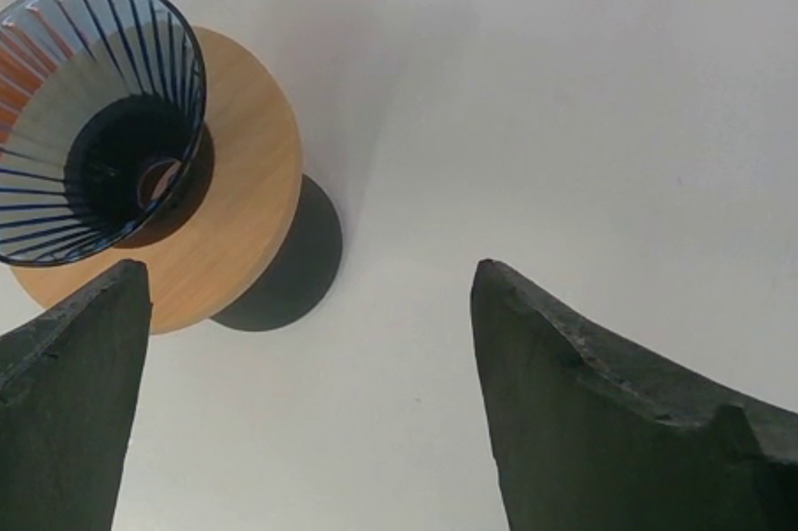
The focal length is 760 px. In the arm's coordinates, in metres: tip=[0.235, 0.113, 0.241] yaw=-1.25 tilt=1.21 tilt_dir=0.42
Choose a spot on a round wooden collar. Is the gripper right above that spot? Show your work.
Round wooden collar: at (205, 261)
Spot straight below the gripper: (435, 363)
Error right in the image ≈ -0.063 m
Error up in the image ≈ 0.025 m
Image right, in the arm's axes = (cos(yaw), sin(yaw)) = (cos(-1.25), sin(-1.25)) = (0.315, -0.949)
Image up, in the arm's axes = (-sin(yaw), cos(yaw)) = (0.949, 0.315)
Move = error right × image right + error up × image up = -0.063 × (0.315, -0.949) + 0.025 × (0.949, 0.315) = (0.004, 0.068) m
Goal = tip + move = (0.235, 0.113) + (0.004, 0.068) = (0.239, 0.181) m
Length of the move = √(0.004² + 0.068²) = 0.068 m
Lined up (within 0.02 m)? 0.068 ≥ 0.02, so no
